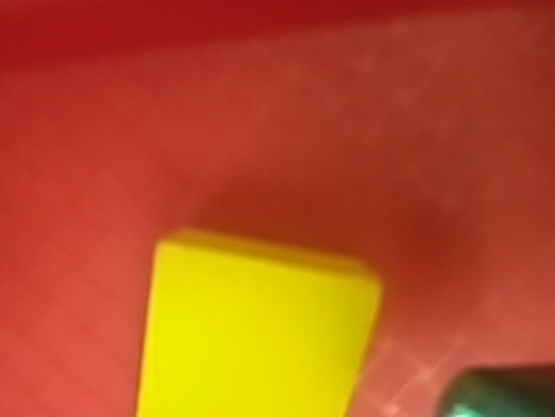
- Give the pixel coordinates of the yellow wedge. If something is missing from the image, reply 'None'.
- (243, 406)
- Say the depth of pixel (468, 59). Tell me briefly.
- That's 109mm.
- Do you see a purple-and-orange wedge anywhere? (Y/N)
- N
- Figure out whether pixel (528, 127) or pixel (218, 264) is nearer the camera. Tell me briefly.
- I'd say pixel (218, 264).
